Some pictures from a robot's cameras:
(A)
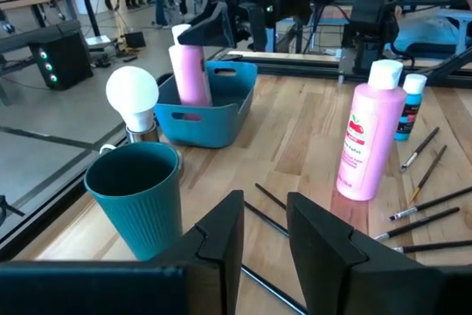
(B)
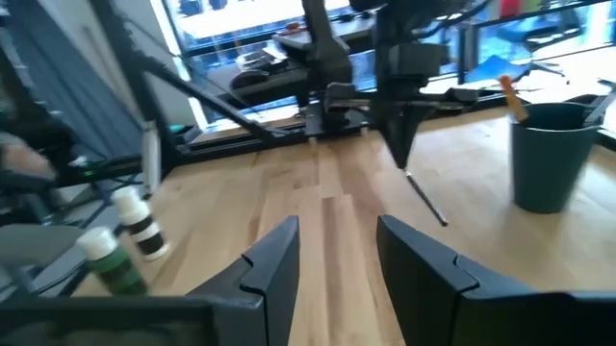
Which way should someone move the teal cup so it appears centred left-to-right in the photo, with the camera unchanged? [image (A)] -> right
